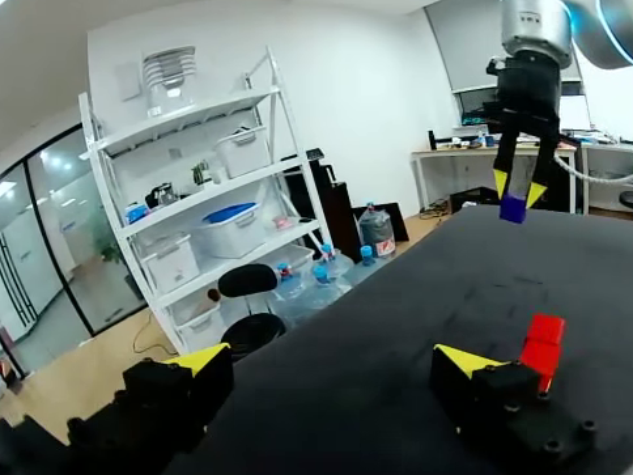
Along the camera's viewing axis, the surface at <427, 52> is 2.44 metres out.
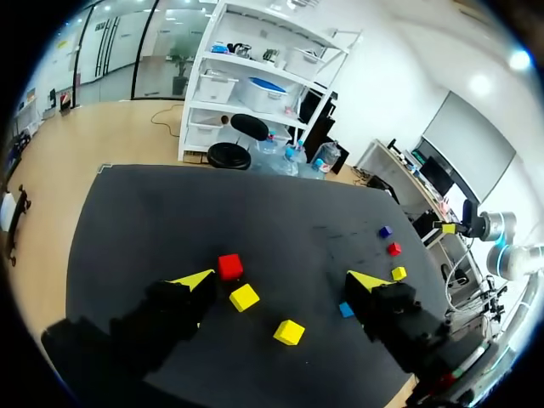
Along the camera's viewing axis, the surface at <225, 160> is 1.11 metres out.
